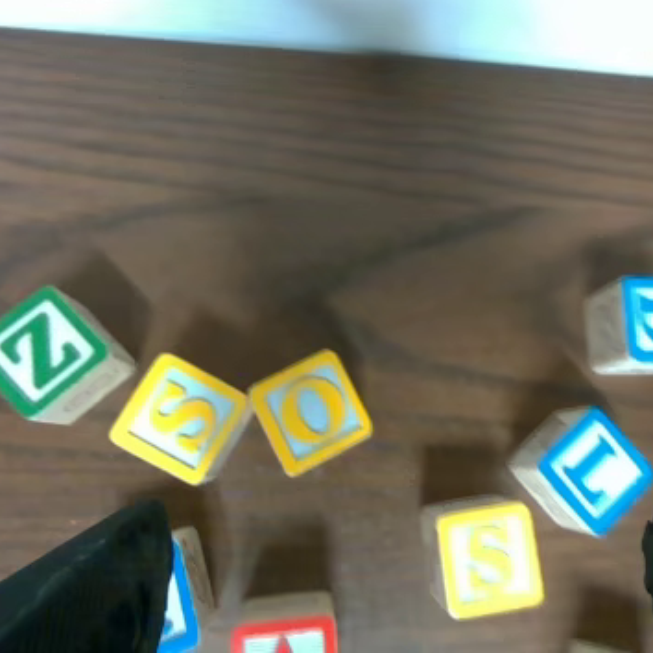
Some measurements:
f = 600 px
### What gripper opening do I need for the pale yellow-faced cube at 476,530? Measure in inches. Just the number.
1.3

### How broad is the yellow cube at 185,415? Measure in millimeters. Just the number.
32

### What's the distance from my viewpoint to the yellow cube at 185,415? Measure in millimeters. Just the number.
177

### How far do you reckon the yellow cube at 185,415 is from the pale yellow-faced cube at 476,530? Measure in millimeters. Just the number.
94

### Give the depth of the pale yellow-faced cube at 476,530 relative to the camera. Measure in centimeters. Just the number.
18.4

